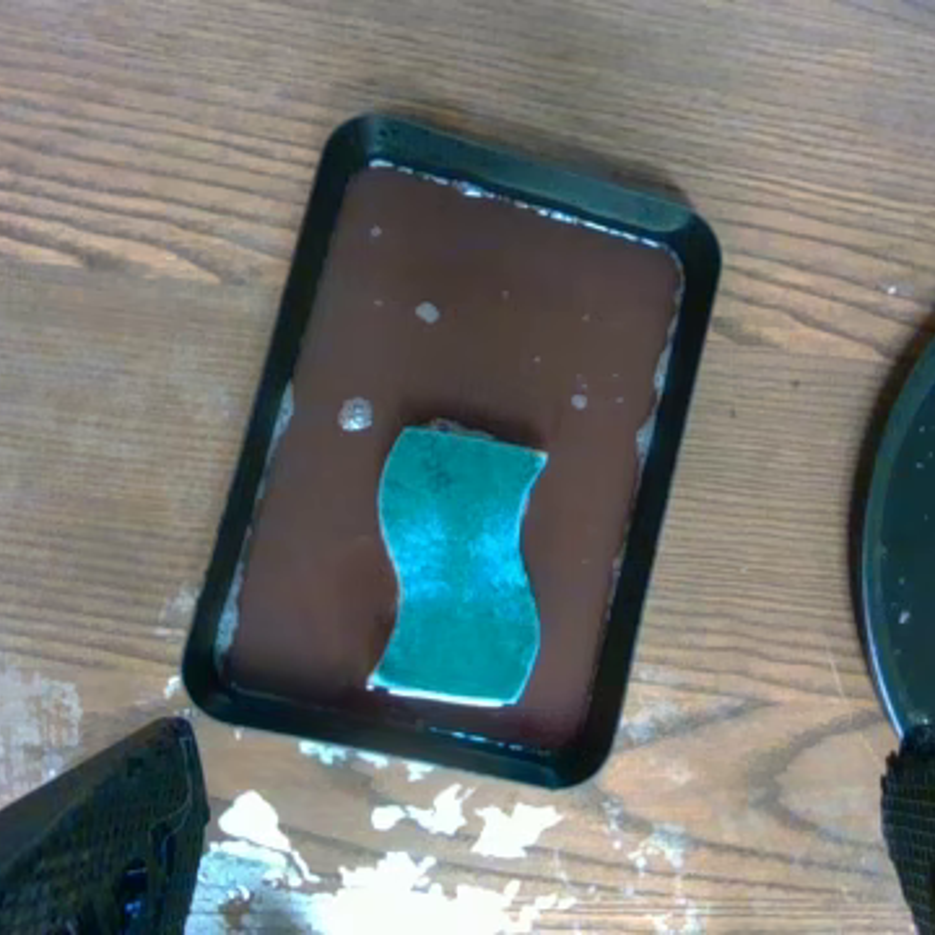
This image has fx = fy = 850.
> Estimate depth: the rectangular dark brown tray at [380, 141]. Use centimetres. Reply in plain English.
Looks like 39.5 cm.
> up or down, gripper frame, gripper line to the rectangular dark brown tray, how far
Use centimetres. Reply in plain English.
The rectangular dark brown tray is 3.7 cm up.
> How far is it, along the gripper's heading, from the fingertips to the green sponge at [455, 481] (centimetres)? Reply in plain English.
26.6 cm.
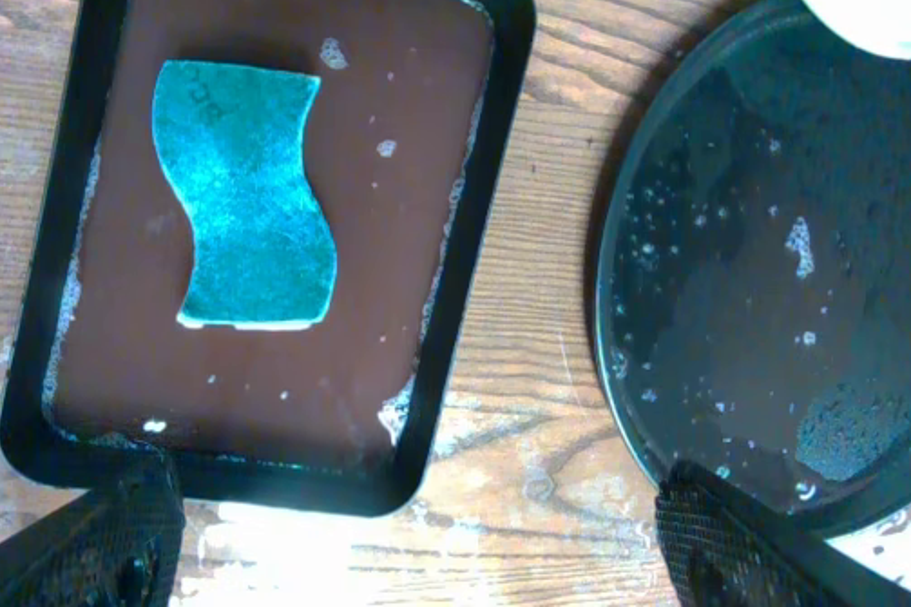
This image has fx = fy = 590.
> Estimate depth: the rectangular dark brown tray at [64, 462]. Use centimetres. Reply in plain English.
Looks like 26.7 cm.
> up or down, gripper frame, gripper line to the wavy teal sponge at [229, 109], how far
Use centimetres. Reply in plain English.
The wavy teal sponge is 2.8 cm up.
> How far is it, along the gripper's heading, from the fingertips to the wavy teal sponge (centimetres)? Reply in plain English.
18.9 cm.
